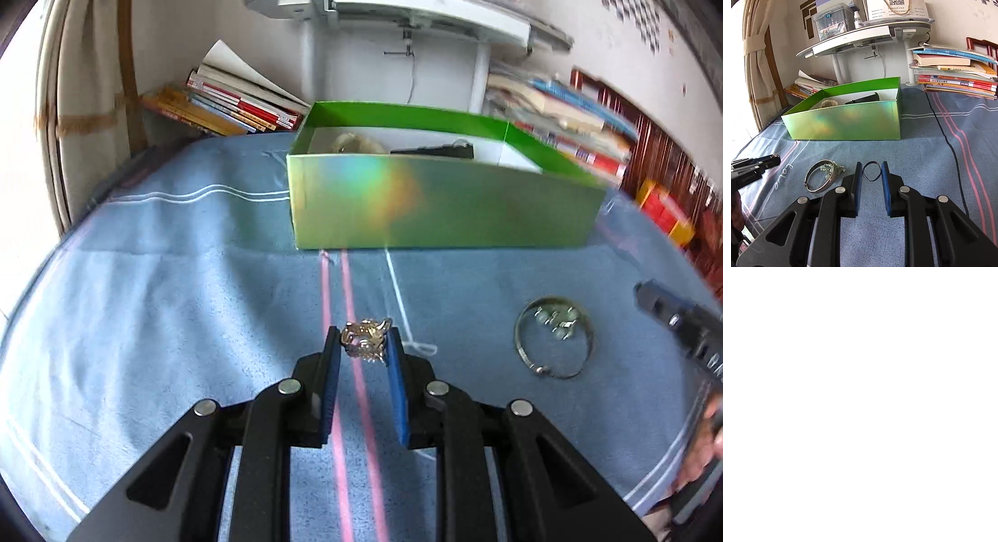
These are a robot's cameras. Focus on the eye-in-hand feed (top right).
Q: The white desk pedestal located at x=837, y=67 is it farther from camera than the blue striped cloth located at x=926, y=154? Reply YES or NO.
A: YES
Q: Quick one: the surface at x=944, y=148 nearer the lens than the surface at x=961, y=56? Reply YES or NO.
A: YES
Q: depth from camera for the surface at x=918, y=57
In m, please. Leave out the unit.
A: 0.307
Q: Compute the norm of the vector from the blue striped cloth located at x=926, y=154 to the white desk pedestal located at x=837, y=67. In m, please. Leave out the unit.
A: 0.564
